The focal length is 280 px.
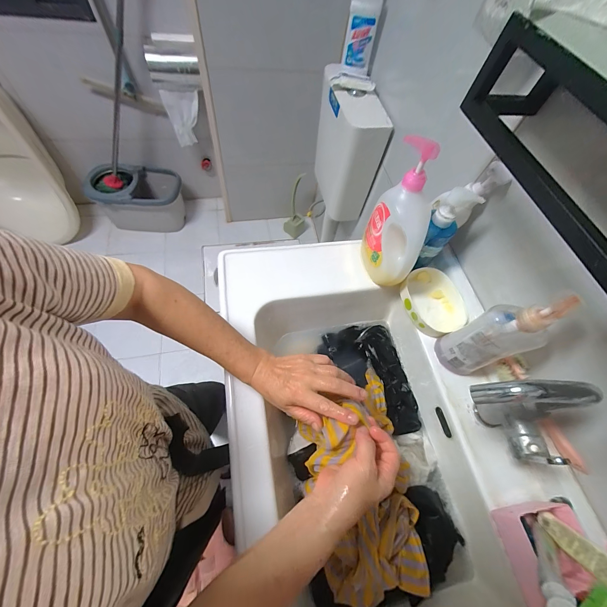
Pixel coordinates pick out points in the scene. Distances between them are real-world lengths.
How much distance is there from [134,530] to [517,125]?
684 millimetres

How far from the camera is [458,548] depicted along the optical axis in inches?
18.44

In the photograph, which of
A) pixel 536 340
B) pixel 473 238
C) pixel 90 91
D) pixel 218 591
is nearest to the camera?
pixel 218 591

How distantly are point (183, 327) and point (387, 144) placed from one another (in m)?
0.755

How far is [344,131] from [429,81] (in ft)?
0.937

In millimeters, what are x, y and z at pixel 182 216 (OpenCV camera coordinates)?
(-748, -539, 1699)

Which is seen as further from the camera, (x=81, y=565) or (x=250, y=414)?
(x=250, y=414)

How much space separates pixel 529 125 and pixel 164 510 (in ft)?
2.252

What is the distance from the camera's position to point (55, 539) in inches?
6.35

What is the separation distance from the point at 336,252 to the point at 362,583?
0.544 meters

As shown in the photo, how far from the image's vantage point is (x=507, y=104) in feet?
1.270

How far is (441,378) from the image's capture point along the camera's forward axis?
508 mm

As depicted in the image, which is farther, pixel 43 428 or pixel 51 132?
pixel 51 132

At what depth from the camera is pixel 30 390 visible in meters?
0.183

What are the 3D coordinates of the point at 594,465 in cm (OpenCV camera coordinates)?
(41.4, 23.0, 39.1)

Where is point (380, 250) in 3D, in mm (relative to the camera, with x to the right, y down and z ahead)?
(145, -100, 521)

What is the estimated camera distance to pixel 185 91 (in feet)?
3.938

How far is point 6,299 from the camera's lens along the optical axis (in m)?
0.202

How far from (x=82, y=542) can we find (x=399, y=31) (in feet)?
3.637

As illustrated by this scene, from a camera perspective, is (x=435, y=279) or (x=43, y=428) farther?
(x=435, y=279)

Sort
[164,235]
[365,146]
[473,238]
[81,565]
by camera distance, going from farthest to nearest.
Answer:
[164,235]
[365,146]
[473,238]
[81,565]

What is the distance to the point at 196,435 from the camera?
1.341 ft

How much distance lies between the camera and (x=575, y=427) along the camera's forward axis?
0.408m
